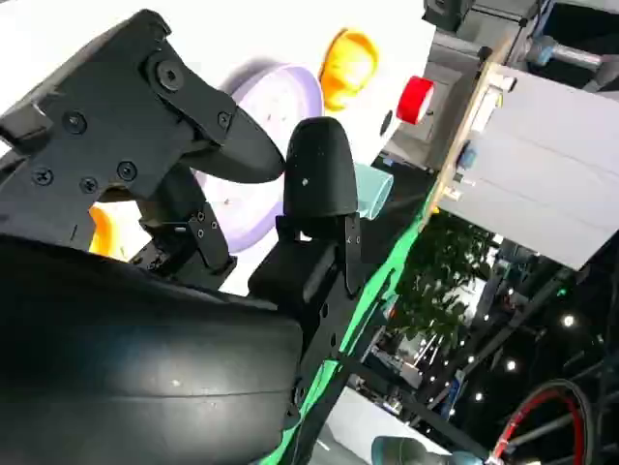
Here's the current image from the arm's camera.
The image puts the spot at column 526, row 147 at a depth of 6.9 ft.
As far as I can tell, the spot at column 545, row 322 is 15.2 ft from the camera.
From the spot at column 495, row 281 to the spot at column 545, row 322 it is 2.5 ft.
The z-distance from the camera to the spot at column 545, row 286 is 14.6 ft.
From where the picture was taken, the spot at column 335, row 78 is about 1.4 ft away.
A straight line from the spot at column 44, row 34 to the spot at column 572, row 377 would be 16.5 ft long.
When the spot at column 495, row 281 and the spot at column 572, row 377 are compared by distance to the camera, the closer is the spot at column 572, row 377.
